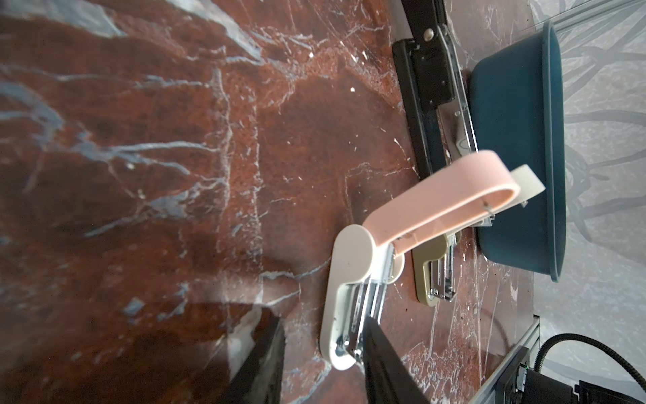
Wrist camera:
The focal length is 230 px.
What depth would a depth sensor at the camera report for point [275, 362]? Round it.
Looks like 3 inches.
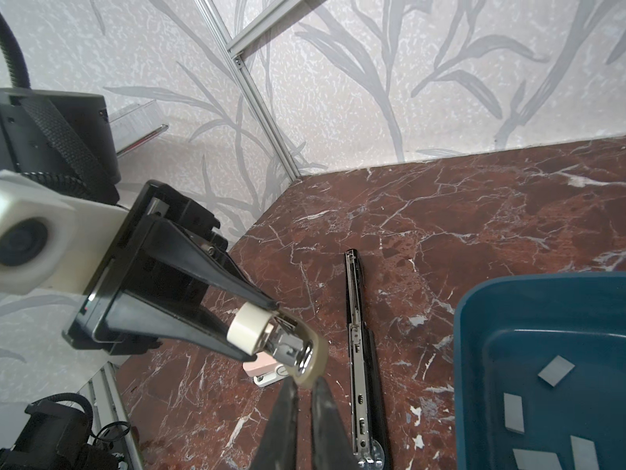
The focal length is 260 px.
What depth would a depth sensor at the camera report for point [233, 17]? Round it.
Looks like 27 inches.
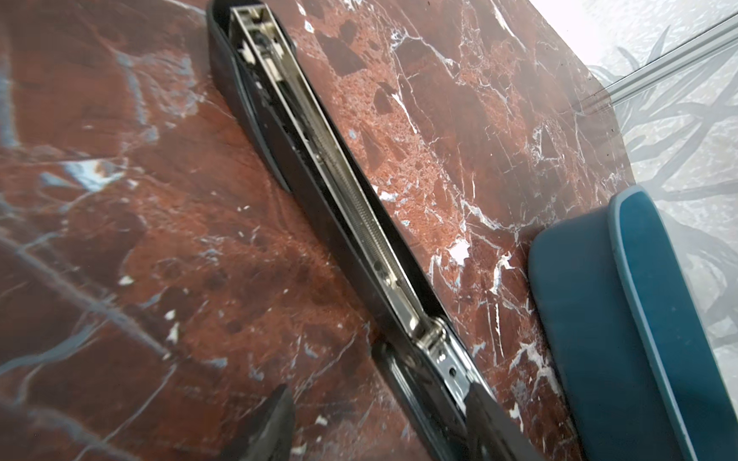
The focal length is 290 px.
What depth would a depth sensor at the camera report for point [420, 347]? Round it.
Looks like 4 inches.
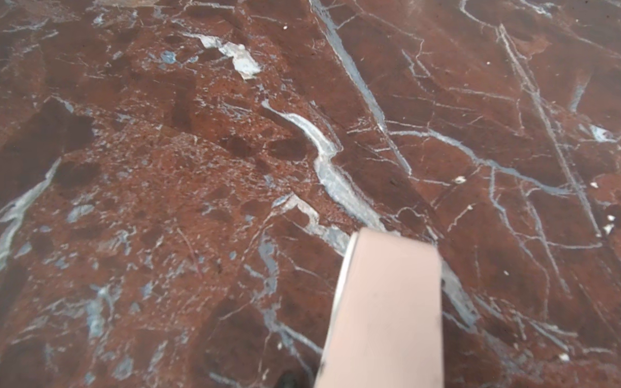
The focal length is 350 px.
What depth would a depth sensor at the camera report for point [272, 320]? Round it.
Looks like 4 inches.
